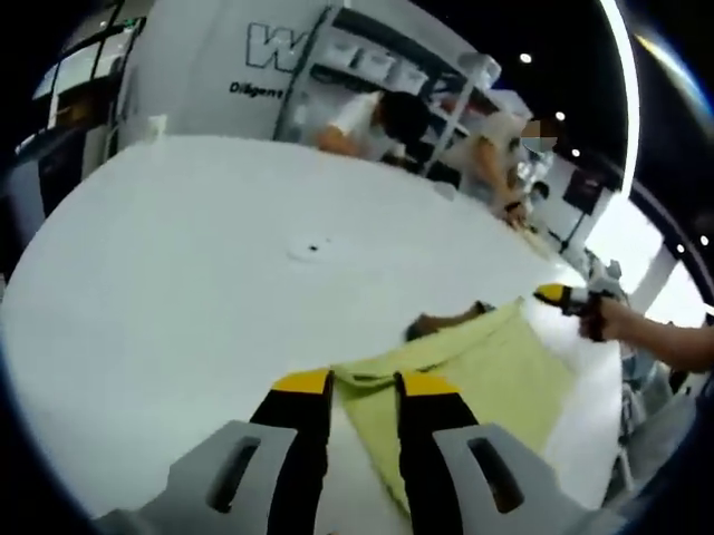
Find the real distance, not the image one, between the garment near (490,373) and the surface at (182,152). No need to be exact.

approximately 30 inches

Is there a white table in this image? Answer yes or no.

yes

